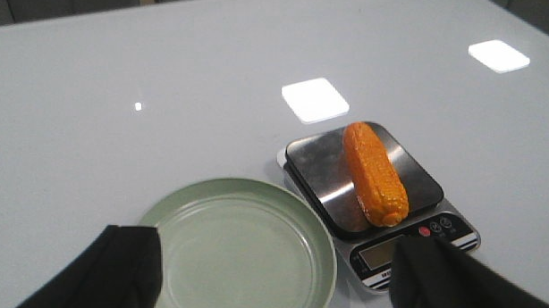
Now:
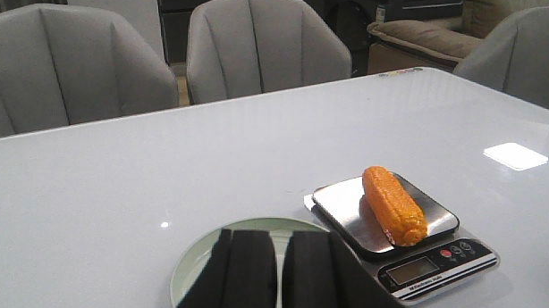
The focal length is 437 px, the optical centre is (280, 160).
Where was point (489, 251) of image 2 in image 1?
[470, 230]
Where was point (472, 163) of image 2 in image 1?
[464, 108]
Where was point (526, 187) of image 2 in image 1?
[517, 142]
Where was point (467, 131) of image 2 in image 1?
[463, 63]
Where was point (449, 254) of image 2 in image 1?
[427, 233]
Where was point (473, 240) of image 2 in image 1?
[455, 215]
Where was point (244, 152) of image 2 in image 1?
[214, 77]
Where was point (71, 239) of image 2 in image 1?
[11, 189]
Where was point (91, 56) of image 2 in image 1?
out of view
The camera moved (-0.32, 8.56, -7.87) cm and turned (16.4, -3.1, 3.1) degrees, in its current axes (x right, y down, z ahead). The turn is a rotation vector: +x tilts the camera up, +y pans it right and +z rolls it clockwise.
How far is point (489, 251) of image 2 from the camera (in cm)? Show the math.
Same point in image 1: (470, 230)
Lens distortion: small
Without the rotation = (470, 230) rotated by (-16.4, 3.1, -3.1) degrees = (526, 360)
Shift in y = 360 − 251 = 109 px
Pixels from centre = 360 − 160 = 200 px
Depth = (focal length × move down − pixels from centre × move ahead) / shift = (437 × 8.56 − 200 × (-7.87)) / 109 = (3740.72 − (-1574)) / 109 = 5314.72 / 109 = 48.8 cm
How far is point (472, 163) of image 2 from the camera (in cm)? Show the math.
Same point in image 1: (464, 108)
Lens distortion: small
Without the rotation = (464, 108) rotated by (-16.4, 3.1, -3.1) degrees = (494, 223)
Shift in y = 223 − 163 = 60 px
Pixels from centre = 223 − 160 = 63 px
Depth = (focal length × move down − pixels from centre × move ahead) / shift = (437 × 8.56 − 63 × (-7.87)) / 60 = (3740.72 − (-495.81)) / 60 = 4236.53 / 60 = 70.6 cm
